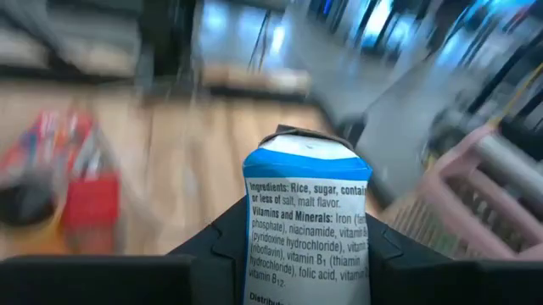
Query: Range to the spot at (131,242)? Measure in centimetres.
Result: roughly 34 centimeters
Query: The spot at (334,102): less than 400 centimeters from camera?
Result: yep
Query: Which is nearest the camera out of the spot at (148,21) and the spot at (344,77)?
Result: the spot at (148,21)
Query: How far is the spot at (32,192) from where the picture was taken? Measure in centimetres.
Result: roughly 23 centimeters
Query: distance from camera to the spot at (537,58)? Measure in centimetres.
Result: roughly 245 centimeters
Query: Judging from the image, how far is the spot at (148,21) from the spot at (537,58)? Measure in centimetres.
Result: roughly 333 centimeters
